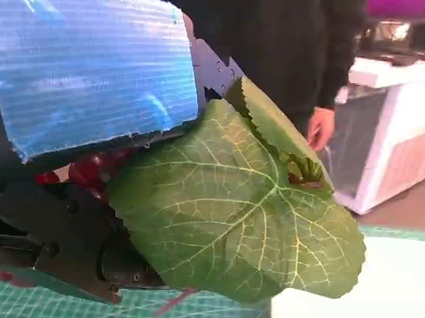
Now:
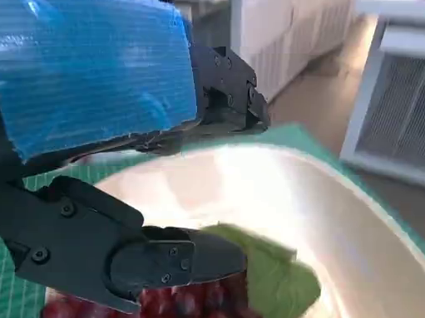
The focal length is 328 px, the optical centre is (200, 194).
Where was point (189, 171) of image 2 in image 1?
[375, 253]
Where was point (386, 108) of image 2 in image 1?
out of view
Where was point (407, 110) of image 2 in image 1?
out of view
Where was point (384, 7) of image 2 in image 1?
out of view
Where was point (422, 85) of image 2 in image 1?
out of view
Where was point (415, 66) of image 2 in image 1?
out of view
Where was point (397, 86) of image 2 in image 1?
out of view
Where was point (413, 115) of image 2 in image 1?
out of view
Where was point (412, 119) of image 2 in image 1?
out of view
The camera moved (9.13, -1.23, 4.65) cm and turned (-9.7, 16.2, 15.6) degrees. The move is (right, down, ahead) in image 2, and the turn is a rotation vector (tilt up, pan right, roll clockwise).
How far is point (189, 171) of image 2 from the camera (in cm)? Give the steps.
Same point in image 1: (375, 253)
Lens distortion: small
With the camera's turn undone = (375, 253) rotated by (9.7, -16.2, -15.6) degrees = (270, 162)
Shift in x = 270 − 189 = 81 px
Pixels from centre = 270 − 200 = 70 px
Depth = (focal length × move right − pixels from centre × move ahead) / shift = (328 × 9.13 − 70 × 4.65) / 81 = (2994.64 − 325.5) / 81 = 2669.14 / 81 = 33.0 cm
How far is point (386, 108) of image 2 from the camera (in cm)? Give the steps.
Same point in image 1: out of view, so can't triangulate
Depth ≈ 120.4 cm
